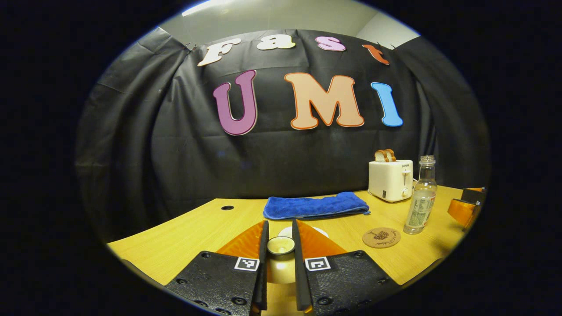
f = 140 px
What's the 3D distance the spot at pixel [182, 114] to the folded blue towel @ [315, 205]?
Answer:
774mm.
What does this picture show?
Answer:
It shows a fisheye view of a gripper over a wooden desk with a few household items, in front of a black curtain decorated with colourful letters.
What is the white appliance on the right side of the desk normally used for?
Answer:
Toasting bread
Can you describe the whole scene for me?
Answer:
A gripper with two jaws reaches over a yellowish wooden desk holding a blue towel, a white toaster with bread in it, a clear bottle and a round brown coaster. A small cup sits between the jaws. Behind the desk hangs a black curtain with colourful letters spelling "Fast UMI".
